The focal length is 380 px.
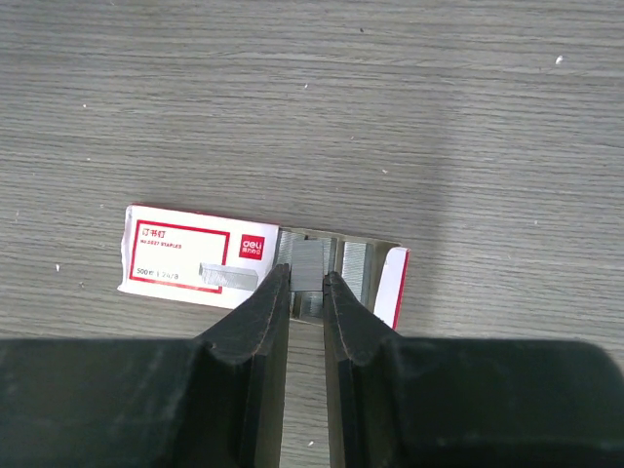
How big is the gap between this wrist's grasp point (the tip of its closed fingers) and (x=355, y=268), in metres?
0.03

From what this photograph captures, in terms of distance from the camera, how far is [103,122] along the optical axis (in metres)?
0.18

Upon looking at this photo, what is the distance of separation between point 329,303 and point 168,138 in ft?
0.39

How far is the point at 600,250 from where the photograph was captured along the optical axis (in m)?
0.16

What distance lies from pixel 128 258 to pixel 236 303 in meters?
0.05

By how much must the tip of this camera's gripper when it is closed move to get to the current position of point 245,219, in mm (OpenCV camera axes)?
(-28, -24, 25)

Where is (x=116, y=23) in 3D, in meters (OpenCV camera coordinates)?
(-0.094, -0.100, 0.181)

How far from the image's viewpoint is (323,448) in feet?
0.56

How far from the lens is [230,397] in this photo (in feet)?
0.17

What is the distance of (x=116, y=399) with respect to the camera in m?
0.03

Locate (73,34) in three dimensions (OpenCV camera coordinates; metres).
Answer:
(-0.116, -0.096, 0.182)

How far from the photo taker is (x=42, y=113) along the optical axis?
182 mm

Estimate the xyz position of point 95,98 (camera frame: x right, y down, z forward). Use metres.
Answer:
(-0.104, -0.064, 0.181)

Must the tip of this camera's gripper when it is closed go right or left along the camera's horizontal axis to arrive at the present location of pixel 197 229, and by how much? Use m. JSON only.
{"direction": "left", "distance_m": 0.047}

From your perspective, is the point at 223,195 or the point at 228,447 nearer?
the point at 228,447

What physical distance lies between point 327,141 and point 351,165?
0.051 ft

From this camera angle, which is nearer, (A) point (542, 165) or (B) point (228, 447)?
(B) point (228, 447)

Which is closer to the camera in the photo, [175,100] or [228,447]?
[228,447]

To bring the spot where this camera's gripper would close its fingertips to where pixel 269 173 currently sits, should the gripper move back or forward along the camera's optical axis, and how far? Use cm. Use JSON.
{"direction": "forward", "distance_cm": 2.5}

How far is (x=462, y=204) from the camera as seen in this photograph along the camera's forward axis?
169 mm

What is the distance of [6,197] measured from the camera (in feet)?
0.60

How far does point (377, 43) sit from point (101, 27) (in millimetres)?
132

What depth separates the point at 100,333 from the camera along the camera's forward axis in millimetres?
178

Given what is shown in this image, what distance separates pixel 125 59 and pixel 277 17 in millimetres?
75

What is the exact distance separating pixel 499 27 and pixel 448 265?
0.11 m
